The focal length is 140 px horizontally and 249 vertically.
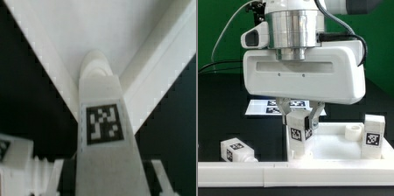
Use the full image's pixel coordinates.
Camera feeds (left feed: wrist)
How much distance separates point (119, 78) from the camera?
0.15 meters

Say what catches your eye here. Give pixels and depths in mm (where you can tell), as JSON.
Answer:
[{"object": "leg", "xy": [105, 131]}, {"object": "slab", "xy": [96, 26], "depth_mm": 141}]

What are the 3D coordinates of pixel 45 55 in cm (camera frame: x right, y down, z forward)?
(-4.5, -1.9, 11.6)

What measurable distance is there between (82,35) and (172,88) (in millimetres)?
112

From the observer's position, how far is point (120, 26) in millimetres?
144

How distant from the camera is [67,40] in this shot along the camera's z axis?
0.461 feet

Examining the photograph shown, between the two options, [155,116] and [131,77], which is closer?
[131,77]

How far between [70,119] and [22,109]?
0.169 feet

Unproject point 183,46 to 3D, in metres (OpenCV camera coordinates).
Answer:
(0.076, -0.025, 0.126)

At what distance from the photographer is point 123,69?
6.04 inches

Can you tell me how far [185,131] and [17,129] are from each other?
0.674ft

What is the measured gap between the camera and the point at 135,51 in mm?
151

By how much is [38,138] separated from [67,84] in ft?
0.20

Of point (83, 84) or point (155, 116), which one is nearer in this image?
point (83, 84)

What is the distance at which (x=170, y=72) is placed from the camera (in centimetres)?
12.9

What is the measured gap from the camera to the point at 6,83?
14.3 centimetres

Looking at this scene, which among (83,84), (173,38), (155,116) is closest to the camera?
(83,84)

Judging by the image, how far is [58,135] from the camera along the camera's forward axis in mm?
161
